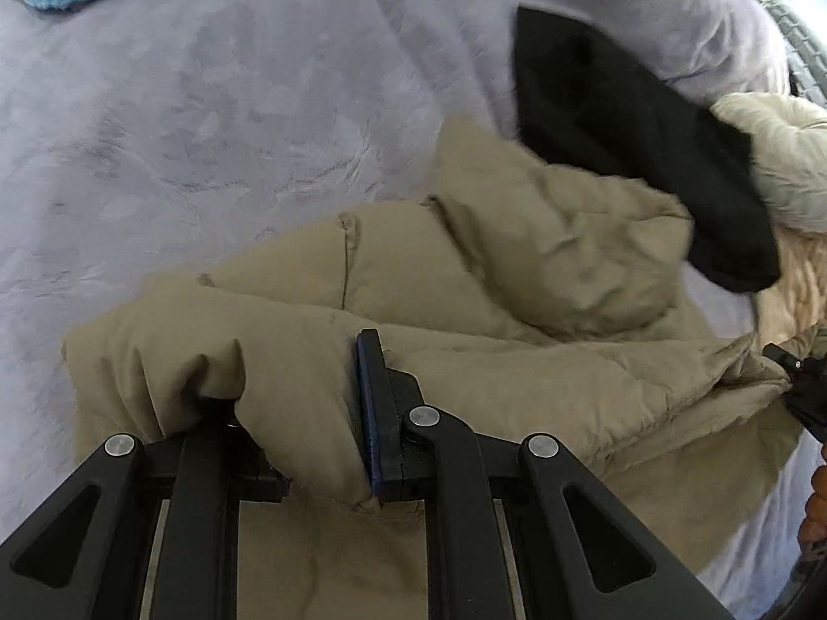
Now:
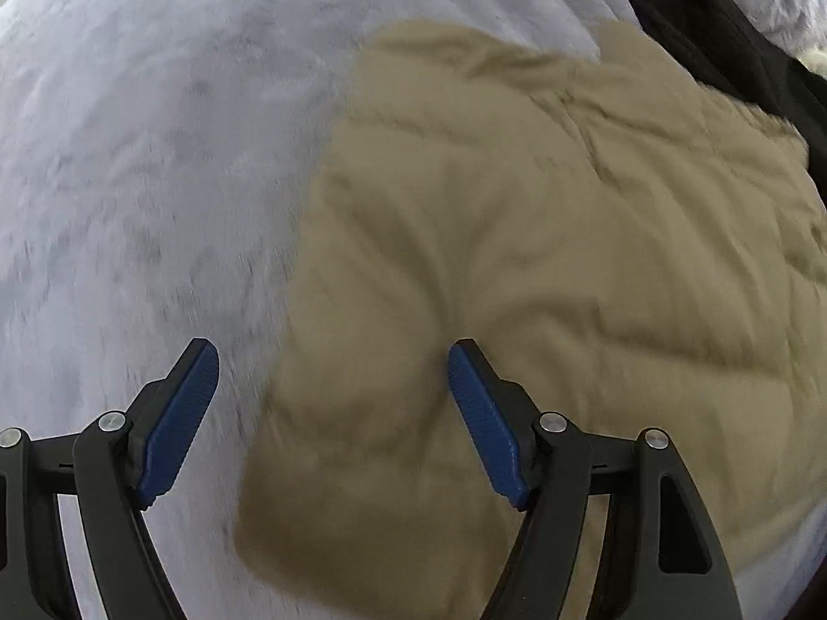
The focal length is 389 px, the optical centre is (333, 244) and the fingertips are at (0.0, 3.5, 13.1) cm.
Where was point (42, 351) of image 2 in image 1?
out of view
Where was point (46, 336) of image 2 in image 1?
out of view
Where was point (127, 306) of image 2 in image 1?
[18, 392]
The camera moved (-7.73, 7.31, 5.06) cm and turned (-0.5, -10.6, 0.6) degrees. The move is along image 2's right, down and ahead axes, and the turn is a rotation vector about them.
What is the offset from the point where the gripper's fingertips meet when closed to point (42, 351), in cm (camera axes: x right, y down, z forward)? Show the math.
In image 1: out of view, so can't triangulate
Depth by eye: about 17.5 cm
Right of the camera: about -17.1 cm
Down from the camera: about 6.3 cm
Offset = (right, down, depth) - fingertips = (-17.1, 6.3, 17.5) - (0.0, 3.5, 13.1) = (-17.1, 2.8, 4.4) cm
Between the fingers? no
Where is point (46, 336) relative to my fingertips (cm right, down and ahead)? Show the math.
In image 1: out of view, so can't triangulate
Depth by eye: about 17.8 cm
Right of the camera: about -16.9 cm
Down from the camera: about 5.4 cm
Offset = (right, down, depth) - fingertips = (-16.9, 5.4, 17.8) - (0.0, 3.5, 13.1) = (-16.9, 1.9, 4.7) cm
Between the fingers? no
